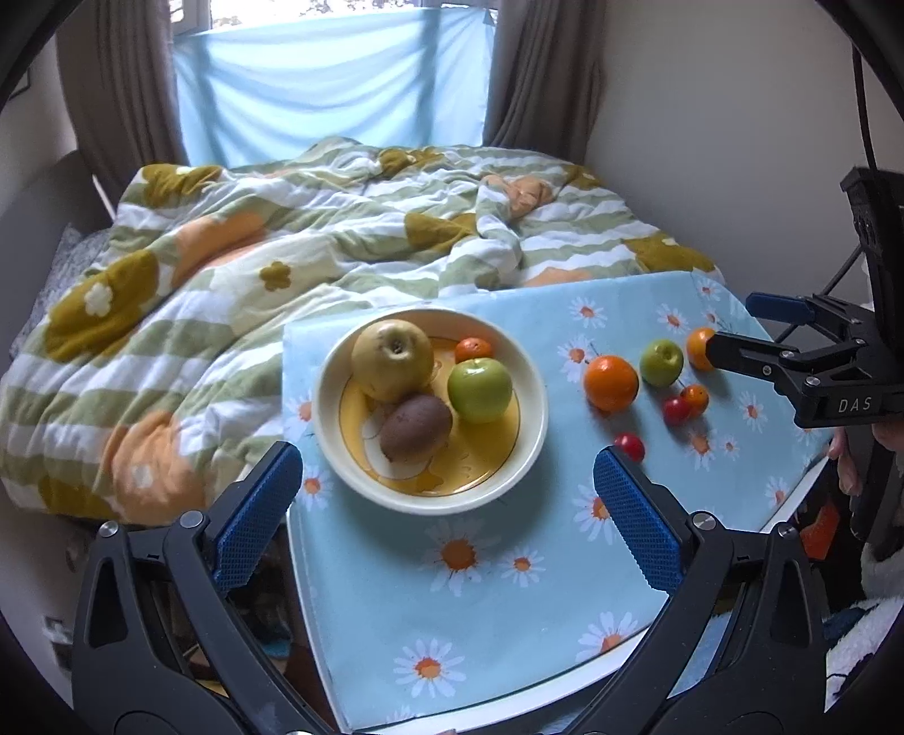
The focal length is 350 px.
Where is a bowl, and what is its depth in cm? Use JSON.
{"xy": [440, 323], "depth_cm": 34.9}
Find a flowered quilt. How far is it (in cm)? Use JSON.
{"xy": [290, 228], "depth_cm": 74.9}
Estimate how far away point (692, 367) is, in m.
0.373
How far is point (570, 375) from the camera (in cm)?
35.2
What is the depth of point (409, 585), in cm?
21.6
